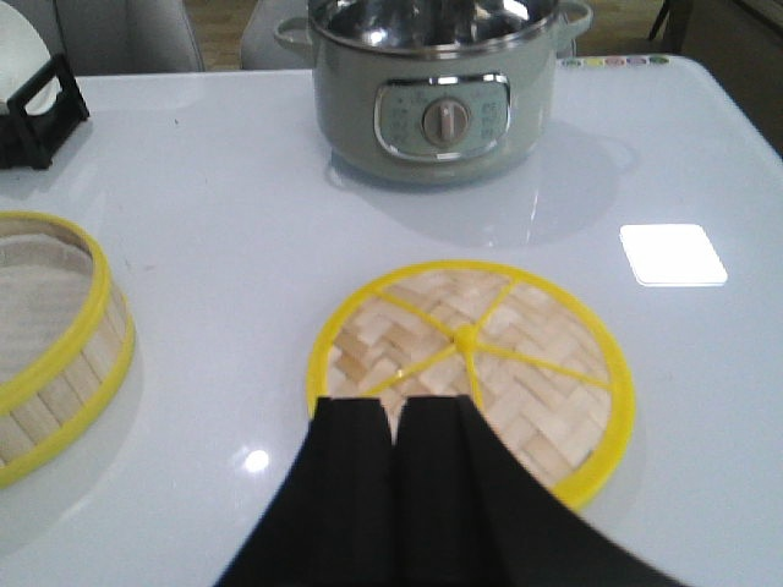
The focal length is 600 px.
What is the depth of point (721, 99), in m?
0.71
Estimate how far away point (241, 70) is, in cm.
86.5
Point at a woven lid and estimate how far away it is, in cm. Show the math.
Position in the image: (491, 333)
Opposite edges: (338, 310), (631, 420)
Apparent size = √((631 - 338)² + (420 - 310)²) = 313 px
Real size ≈ 21.5 cm
Distance from the camera = focal length × real size / apparent size = 600 × 21.5 / 313 = 41.2 cm
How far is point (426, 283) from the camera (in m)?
0.47
